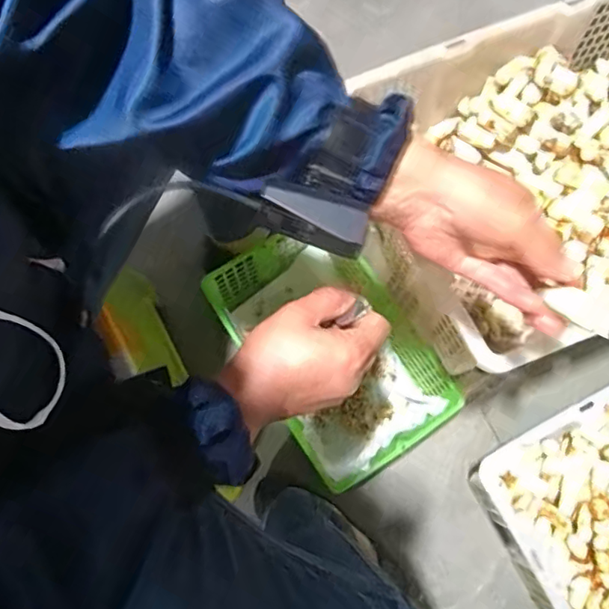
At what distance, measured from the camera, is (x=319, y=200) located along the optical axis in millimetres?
345

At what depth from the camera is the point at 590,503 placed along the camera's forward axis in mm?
692

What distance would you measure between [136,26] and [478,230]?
0.790 ft

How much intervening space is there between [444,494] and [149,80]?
2.230ft

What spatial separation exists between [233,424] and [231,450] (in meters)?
0.016

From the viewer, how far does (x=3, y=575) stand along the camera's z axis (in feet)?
0.891

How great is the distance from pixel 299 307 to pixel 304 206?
80 millimetres

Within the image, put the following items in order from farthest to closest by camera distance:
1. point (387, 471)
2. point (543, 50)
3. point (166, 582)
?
point (387, 471), point (543, 50), point (166, 582)

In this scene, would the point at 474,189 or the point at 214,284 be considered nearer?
the point at 474,189

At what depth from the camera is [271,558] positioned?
36.2 centimetres

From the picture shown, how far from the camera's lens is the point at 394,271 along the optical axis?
0.735m

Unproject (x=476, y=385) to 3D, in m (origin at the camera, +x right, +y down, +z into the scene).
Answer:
(0.257, 0.121, 0.825)

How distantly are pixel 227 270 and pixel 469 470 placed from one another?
0.446 meters

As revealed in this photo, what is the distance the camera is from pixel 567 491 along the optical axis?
0.707m

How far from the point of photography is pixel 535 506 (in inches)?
27.70

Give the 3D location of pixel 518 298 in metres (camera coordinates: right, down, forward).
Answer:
(0.149, -0.004, 0.386)

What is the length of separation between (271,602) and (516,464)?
0.499 m

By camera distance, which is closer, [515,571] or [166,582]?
[166,582]

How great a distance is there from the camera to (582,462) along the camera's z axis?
0.718 m

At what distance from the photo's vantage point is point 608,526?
26.88 inches

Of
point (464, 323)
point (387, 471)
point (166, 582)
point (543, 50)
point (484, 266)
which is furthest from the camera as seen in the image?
point (387, 471)

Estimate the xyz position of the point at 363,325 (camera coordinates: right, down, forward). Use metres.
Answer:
(0.043, 0.016, 0.404)
